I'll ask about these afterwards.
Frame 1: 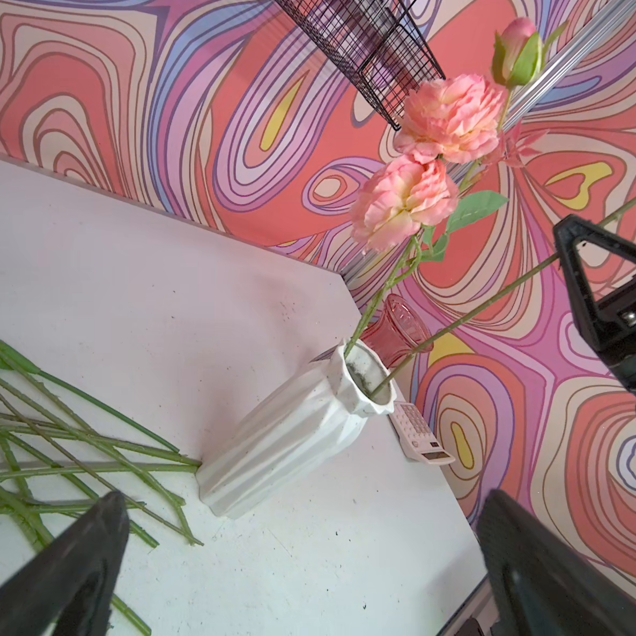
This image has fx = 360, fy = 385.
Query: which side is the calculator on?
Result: right
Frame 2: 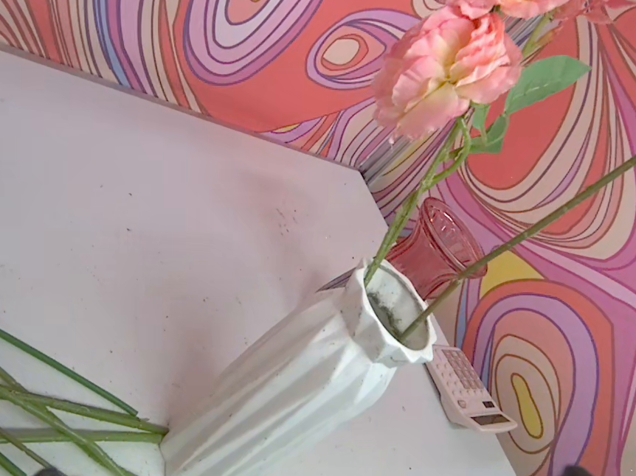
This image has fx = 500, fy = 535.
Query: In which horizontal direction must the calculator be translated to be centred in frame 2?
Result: left
